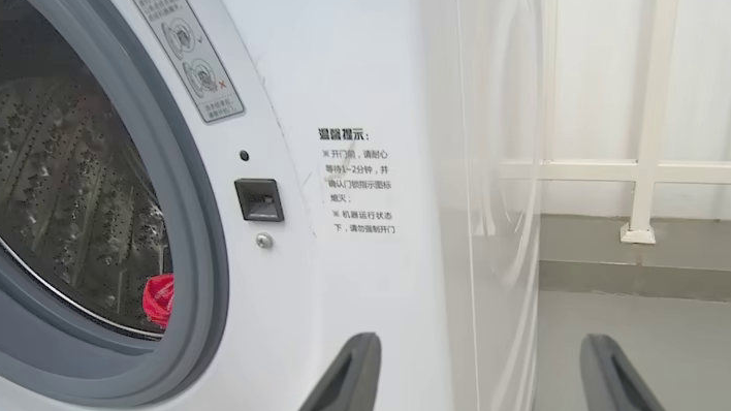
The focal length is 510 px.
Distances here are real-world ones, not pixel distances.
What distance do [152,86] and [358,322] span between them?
143 mm

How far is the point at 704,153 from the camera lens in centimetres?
88.3

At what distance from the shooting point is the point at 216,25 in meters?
0.229

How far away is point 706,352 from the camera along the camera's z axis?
2.285 ft

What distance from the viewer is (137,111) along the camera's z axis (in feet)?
0.859

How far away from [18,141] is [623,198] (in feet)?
3.115

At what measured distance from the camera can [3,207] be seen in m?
0.534

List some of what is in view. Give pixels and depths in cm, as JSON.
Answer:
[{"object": "white railing", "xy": [653, 100], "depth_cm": 81.4}, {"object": "steel drum", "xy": [46, 157], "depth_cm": 59.6}]

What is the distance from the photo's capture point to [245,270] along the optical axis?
10.96 inches

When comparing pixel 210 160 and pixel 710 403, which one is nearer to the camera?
pixel 210 160

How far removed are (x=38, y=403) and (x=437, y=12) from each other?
41.5cm

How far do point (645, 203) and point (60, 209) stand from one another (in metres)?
0.892

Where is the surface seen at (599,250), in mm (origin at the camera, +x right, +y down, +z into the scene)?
(451, 84, 918)

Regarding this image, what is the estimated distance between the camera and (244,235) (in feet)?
0.885

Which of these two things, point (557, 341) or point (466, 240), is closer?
point (466, 240)

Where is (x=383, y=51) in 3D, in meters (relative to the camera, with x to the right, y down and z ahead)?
(0.007, -0.054, 0.188)

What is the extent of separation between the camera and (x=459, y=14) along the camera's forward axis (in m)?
0.216

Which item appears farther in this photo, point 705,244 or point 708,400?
point 705,244
